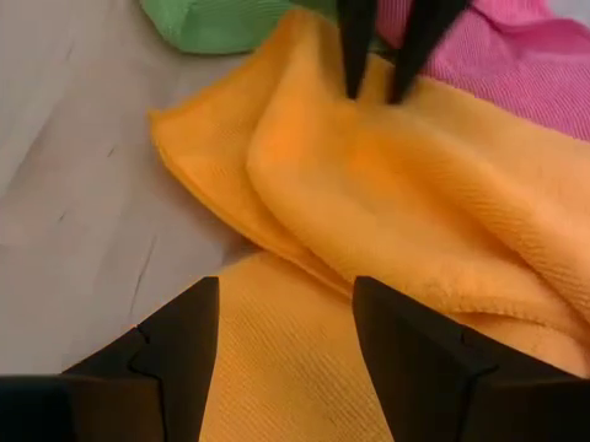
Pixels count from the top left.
<question>In this image, is the pink cloth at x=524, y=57 less than 40 centimeters from the tips of the fingers? Write 1 for yes and 0 for no.</question>
<answer>1</answer>
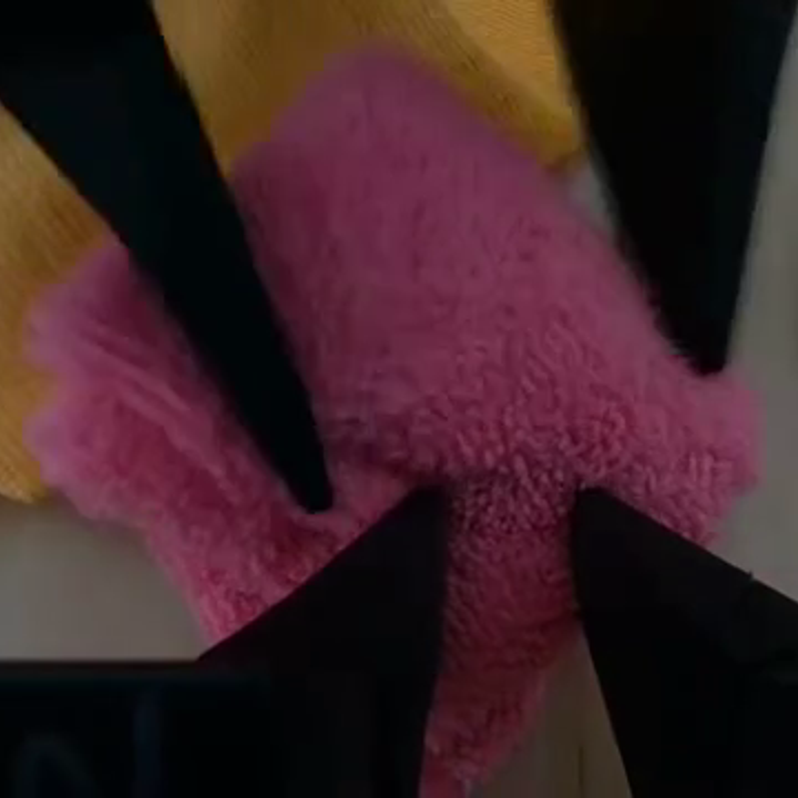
<question>In this image, is the pink towel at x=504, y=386 less than 6 centimeters from the tips of the fingers? Write 1 for yes and 0 for no.</question>
<answer>1</answer>
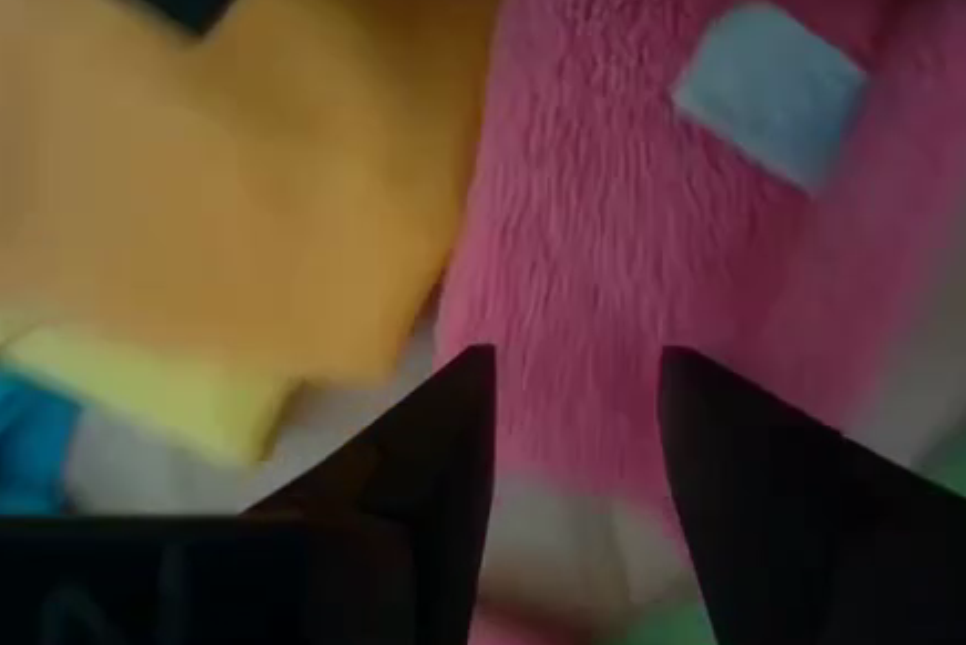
<question>In this image, is the yellow towel at x=153, y=187 less than 7.6 centimeters from the tips of the fingers? Write 1 for yes and 0 for no.</question>
<answer>0</answer>
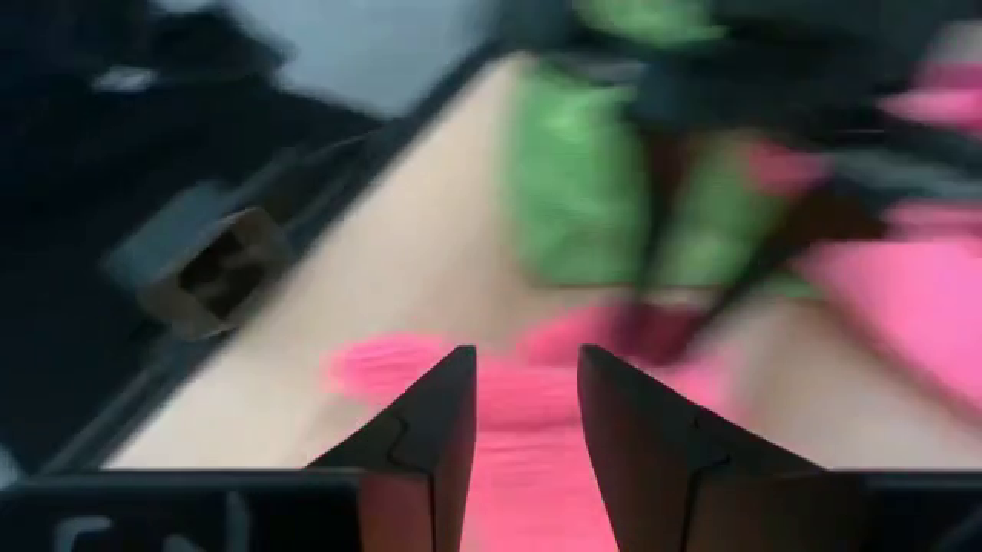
<question>In this image, is the pink fuzzy cloth at x=537, y=511 less than 20 centimeters from the tips of the fingers? Write 1 for yes and 0 for no.</question>
<answer>1</answer>
